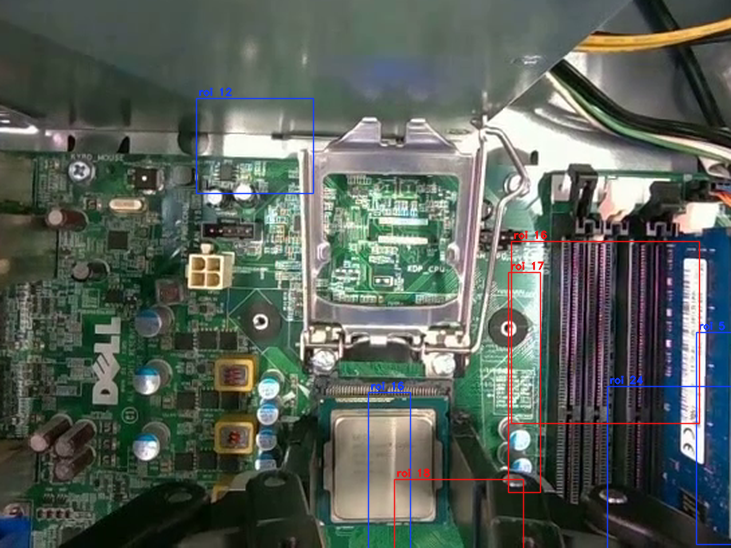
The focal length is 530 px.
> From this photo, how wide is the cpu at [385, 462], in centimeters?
3.1
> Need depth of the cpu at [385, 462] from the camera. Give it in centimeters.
15.0
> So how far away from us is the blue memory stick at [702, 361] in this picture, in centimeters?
13.8
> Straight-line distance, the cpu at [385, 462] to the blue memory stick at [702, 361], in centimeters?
8.9
